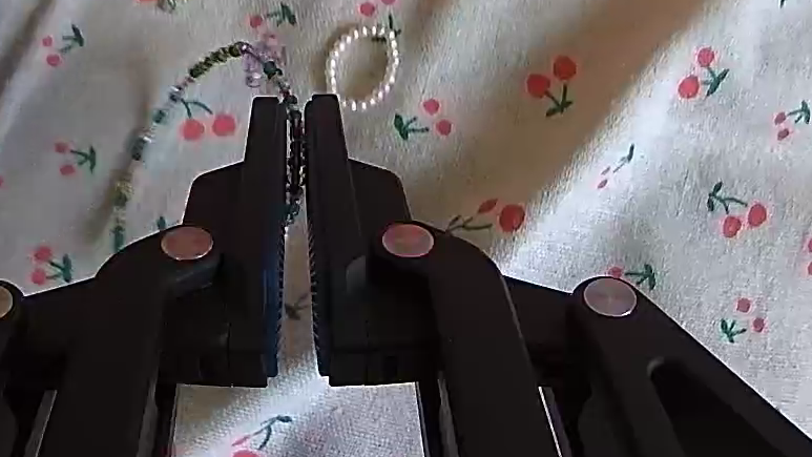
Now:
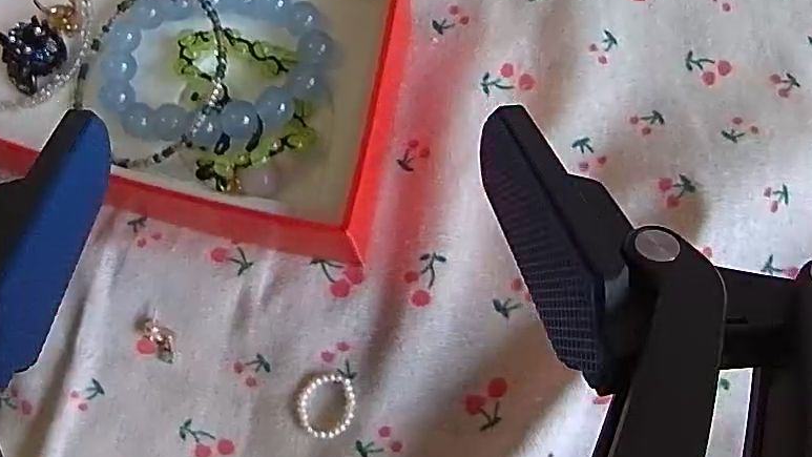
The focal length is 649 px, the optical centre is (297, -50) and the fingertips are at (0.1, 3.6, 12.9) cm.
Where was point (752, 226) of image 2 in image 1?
out of view
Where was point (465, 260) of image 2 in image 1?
out of view
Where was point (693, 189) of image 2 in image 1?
out of view
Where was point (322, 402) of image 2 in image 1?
[357, 61]
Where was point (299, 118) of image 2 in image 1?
out of view
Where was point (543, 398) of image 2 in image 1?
[625, 73]
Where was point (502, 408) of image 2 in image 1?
[572, 91]
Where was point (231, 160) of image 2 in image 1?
out of view
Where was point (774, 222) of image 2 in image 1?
out of view
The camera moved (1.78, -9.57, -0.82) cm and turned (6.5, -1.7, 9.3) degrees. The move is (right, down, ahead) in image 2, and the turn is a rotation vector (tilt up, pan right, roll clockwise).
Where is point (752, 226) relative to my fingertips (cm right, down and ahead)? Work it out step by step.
Same point in image 1: out of view, so can't triangulate
Depth ~ 15.3 cm
Right of the camera ~ 14.3 cm
Down from the camera ~ 8.7 cm
From the fingertips = (right, down, depth) - fingertips = (14.3, 8.7, 15.3) - (0.1, 3.6, 12.9) = (14.2, 5.1, 2.4) cm
If I closed now, would that point be between the fingertips? no
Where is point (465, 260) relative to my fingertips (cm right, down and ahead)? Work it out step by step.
Same point in image 1: out of view, so can't triangulate
Depth ~ 18.1 cm
Right of the camera ~ 5.2 cm
Down from the camera ~ 9.6 cm
From the fingertips = (right, down, depth) - fingertips = (5.2, 9.6, 18.1) - (0.1, 3.6, 12.9) = (5.1, 6.0, 5.2) cm
If I closed now, would that point be between the fingertips? no
